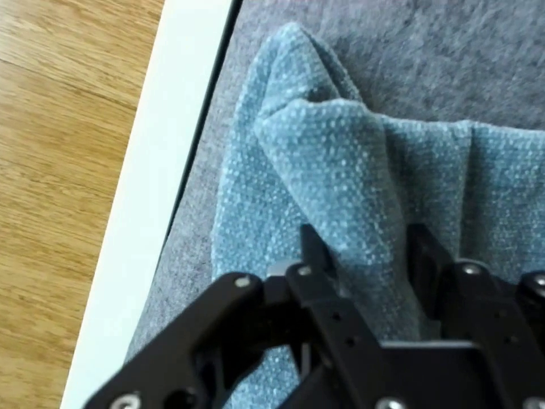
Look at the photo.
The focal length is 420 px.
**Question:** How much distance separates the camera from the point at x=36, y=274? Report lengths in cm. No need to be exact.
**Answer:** The camera depth at the point at x=36, y=274 is 68 centimetres.

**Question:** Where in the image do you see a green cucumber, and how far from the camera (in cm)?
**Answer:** I'd need a view that shows the green cucumber, and this one doesn't.

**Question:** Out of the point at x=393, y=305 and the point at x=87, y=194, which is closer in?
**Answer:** In the comparison between the point at x=393, y=305 and the point at x=87, y=194, the closer to the camera is the point at x=393, y=305.

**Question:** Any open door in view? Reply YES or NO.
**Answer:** NO.

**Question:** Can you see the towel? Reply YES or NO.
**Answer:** YES.

